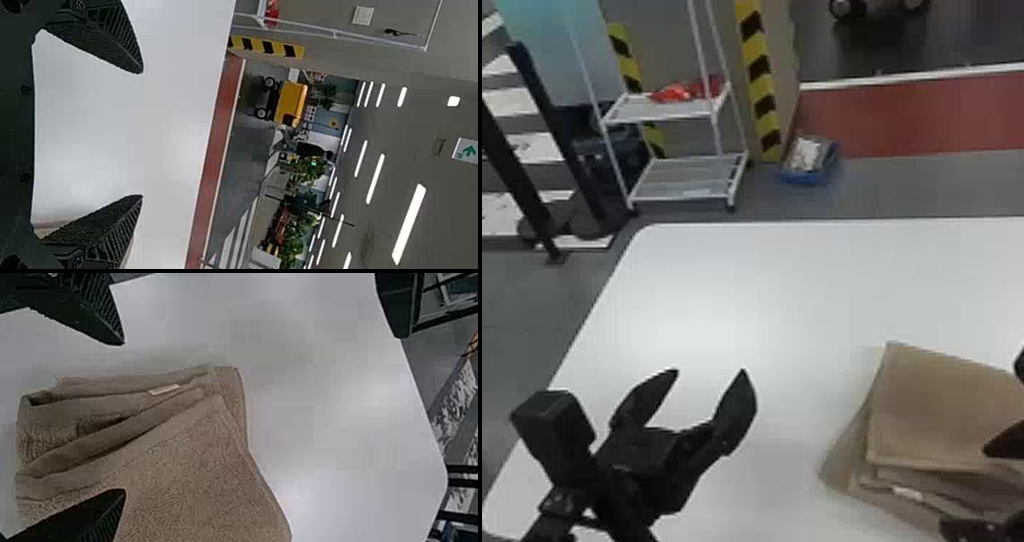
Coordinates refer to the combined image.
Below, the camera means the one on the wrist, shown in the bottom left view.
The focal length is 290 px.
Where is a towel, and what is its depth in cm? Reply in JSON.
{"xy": [185, 477], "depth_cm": 25.8}
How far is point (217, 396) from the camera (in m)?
0.286
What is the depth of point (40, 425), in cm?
19.3
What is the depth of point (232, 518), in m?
0.275
